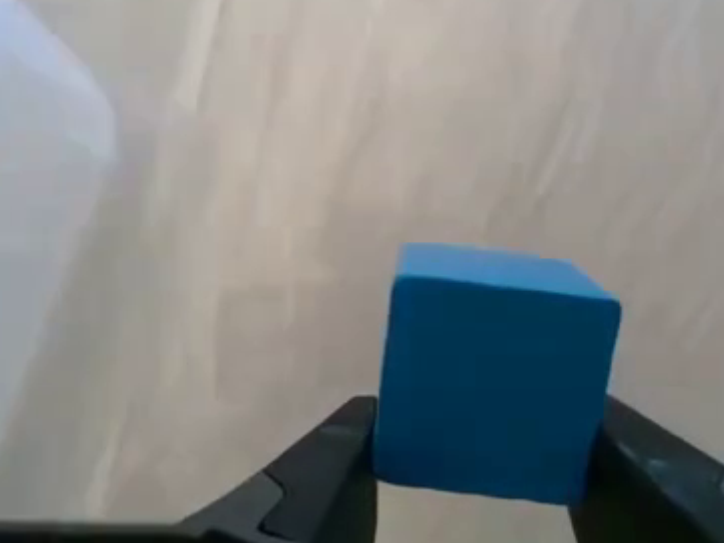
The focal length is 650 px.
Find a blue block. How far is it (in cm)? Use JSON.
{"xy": [502, 319], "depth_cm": 8.2}
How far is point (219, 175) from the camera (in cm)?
18.8
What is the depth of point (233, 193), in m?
0.189
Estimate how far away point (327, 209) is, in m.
0.191
